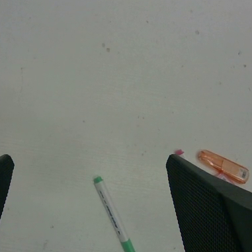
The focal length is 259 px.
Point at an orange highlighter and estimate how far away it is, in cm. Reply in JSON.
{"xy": [222, 166], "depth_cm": 39.8}
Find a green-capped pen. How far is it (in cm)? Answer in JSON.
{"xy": [114, 219], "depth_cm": 35.1}
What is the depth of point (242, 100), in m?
0.453
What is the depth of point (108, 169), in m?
0.374
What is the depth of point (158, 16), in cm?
46.8
